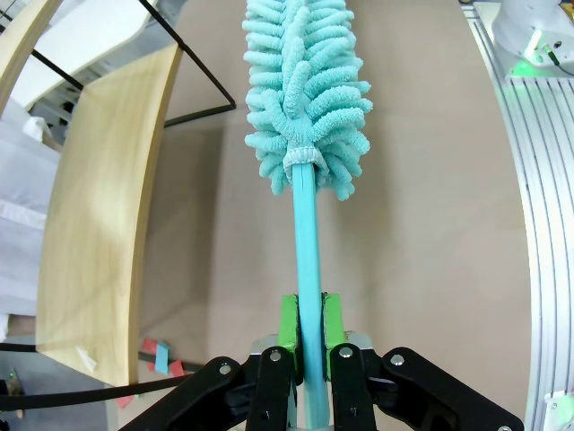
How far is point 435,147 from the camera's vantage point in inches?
14.93

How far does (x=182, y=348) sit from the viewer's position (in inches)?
16.58

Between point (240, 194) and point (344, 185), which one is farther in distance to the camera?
point (240, 194)

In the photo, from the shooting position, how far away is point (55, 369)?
165.9cm

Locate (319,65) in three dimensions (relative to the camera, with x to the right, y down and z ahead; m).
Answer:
(0.013, -0.069, 0.133)

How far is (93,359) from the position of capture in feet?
0.891

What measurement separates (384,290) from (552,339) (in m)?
0.332

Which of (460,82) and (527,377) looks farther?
(460,82)

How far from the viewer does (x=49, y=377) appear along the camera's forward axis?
1.639 meters

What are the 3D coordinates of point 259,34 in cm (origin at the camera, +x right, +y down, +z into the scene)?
(-1.5, -9.3, 14.4)

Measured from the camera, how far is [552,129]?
0.453 metres

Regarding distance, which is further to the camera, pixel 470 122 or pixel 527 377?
pixel 470 122

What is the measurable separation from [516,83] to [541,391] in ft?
1.863

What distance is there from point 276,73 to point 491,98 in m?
0.377

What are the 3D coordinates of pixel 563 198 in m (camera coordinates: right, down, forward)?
(0.473, -0.039, 0.422)

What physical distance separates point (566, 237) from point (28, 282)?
951 mm

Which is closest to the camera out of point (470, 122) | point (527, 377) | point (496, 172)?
point (527, 377)

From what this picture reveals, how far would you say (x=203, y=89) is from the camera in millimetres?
538

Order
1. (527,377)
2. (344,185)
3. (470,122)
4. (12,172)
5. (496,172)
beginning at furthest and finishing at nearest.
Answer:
(12,172)
(470,122)
(496,172)
(527,377)
(344,185)

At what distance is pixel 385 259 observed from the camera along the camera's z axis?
1.203ft

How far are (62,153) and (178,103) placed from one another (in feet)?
0.785

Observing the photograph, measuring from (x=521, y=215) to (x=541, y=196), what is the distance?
196 mm

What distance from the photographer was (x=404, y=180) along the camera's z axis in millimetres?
383
